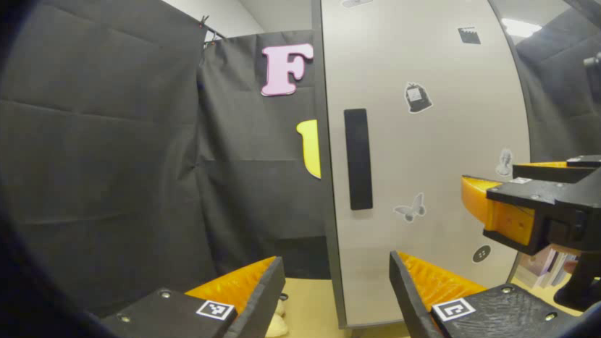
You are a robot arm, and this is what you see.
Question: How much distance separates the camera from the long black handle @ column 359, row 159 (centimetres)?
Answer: Estimated at 29.2 cm.

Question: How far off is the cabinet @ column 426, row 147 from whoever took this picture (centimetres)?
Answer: 30.1 cm or so.

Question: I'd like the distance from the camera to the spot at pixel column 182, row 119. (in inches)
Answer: 38.2 in from the camera.

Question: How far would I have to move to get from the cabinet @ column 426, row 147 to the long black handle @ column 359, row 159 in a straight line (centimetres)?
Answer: Somewhere around 11.0 cm.

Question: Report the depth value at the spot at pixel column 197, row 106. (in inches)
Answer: 41.9 in from the camera.

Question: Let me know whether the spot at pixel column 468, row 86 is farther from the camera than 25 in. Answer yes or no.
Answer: no

